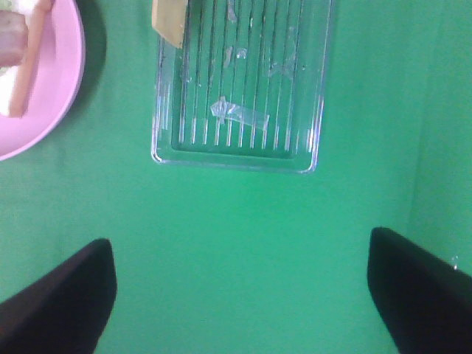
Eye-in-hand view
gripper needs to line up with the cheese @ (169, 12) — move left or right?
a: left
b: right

a: left

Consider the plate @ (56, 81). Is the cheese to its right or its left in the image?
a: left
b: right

b: right

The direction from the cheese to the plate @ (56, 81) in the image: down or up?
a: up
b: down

b: down

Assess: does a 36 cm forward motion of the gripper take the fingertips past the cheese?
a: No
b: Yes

b: Yes

